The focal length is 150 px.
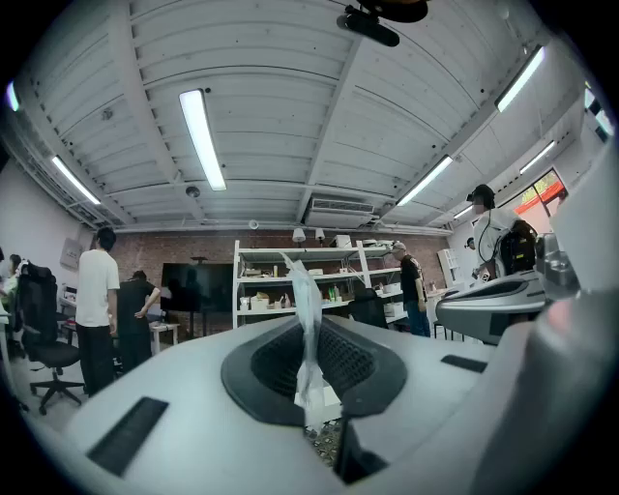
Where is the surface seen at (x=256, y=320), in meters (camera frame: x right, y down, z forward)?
(-0.818, 1.219, 2.143)

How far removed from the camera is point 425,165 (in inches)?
74.02

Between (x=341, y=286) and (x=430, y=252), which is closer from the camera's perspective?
(x=341, y=286)

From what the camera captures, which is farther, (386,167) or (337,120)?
(386,167)

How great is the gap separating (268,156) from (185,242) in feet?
7.378

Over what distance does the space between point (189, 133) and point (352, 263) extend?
10.913ft

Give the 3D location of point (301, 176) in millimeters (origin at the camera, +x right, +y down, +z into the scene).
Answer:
(-91, -1047, 2084)

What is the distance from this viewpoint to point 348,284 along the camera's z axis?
8.774ft

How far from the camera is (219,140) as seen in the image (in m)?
1.337

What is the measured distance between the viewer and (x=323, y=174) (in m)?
2.073

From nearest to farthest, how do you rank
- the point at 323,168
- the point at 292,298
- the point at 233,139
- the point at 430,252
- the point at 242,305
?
the point at 233,139 < the point at 242,305 < the point at 323,168 < the point at 292,298 < the point at 430,252

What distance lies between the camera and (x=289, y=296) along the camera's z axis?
94.98 inches

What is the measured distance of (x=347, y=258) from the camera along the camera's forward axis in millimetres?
2854

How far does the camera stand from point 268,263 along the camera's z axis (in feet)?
8.343

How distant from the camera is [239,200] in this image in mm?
2419

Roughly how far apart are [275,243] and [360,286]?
1.854 metres

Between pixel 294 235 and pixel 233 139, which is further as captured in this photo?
pixel 294 235

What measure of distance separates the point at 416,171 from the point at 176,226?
4.549m

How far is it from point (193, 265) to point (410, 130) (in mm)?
3539

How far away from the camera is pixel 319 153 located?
1.561 meters

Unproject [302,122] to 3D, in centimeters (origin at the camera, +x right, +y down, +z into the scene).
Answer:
(-5.5, -135.2, 131.7)

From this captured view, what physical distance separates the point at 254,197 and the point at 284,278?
1.518 m

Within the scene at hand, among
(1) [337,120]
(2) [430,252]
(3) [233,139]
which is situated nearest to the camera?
(1) [337,120]
